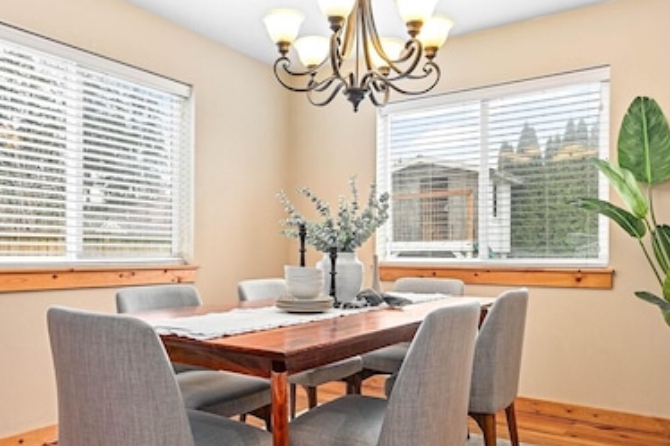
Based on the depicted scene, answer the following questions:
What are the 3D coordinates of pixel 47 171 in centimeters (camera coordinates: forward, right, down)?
(296, -153, -27)

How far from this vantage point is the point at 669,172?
10.4ft

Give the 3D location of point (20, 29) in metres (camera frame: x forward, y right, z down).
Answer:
(2.82, -1.57, -0.96)

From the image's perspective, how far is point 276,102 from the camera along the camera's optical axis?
459cm

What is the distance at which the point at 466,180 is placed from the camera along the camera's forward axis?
13.1ft

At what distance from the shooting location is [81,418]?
1.38m

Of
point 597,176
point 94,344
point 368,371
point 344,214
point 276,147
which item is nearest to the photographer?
point 94,344

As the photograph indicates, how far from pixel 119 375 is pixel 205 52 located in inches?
120

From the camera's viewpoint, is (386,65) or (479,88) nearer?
(386,65)

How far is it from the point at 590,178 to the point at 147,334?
120 inches

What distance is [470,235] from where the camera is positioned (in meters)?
3.95

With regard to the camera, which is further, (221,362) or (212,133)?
(212,133)

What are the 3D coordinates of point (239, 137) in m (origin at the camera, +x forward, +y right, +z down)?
(4.20, -0.71, -0.62)

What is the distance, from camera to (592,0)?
138 inches

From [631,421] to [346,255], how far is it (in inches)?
81.1

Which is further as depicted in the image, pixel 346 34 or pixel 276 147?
pixel 276 147

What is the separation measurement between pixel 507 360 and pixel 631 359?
1.51m

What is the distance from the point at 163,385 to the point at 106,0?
270cm

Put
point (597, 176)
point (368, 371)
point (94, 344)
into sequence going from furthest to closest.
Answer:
point (597, 176) → point (368, 371) → point (94, 344)

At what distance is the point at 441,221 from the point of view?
4052 millimetres

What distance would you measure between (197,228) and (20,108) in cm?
134

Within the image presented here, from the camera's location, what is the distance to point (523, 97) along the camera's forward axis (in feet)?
12.5

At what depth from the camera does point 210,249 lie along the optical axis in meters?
3.92
